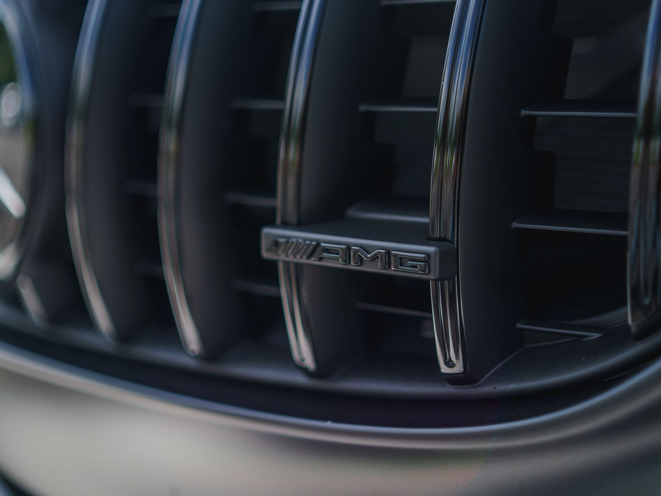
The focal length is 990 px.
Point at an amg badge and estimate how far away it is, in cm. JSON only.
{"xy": [362, 250], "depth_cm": 44.8}
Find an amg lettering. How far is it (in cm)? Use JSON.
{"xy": [348, 255], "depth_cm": 45.2}
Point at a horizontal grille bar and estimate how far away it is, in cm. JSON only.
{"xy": [575, 221], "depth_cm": 44.0}
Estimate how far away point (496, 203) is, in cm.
45.1
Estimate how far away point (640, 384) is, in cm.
39.3
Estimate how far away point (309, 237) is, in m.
0.467
